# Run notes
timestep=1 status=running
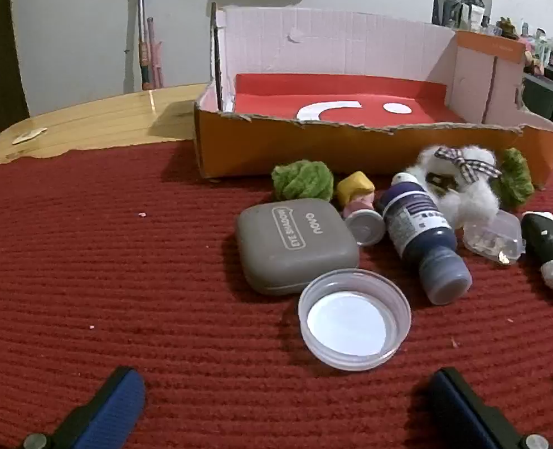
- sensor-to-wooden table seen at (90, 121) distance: 37.7 cm.
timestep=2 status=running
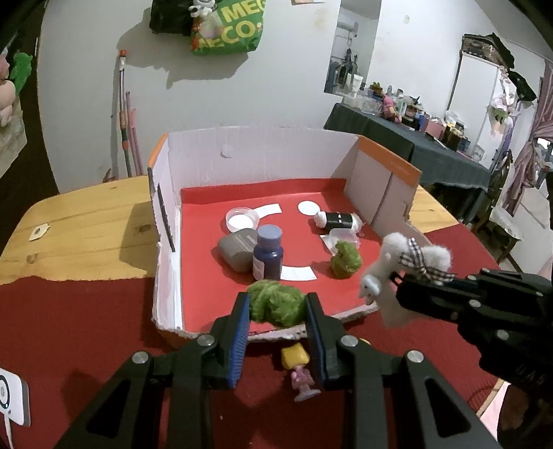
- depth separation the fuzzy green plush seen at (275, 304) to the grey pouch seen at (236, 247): 11.6 cm.
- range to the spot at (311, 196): 34.5 cm.
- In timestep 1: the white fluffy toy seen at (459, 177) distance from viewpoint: 16.4 cm.
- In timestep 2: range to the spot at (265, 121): 121.2 cm.
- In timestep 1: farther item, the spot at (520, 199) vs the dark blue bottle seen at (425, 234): The spot at (520, 199).
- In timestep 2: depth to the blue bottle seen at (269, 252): 18.9 cm.
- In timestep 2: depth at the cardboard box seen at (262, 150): 29.2 cm.
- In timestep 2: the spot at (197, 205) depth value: 29.7 cm.
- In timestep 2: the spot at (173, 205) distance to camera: 26.3 cm.
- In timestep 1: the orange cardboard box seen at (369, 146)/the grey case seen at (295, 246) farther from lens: The orange cardboard box.
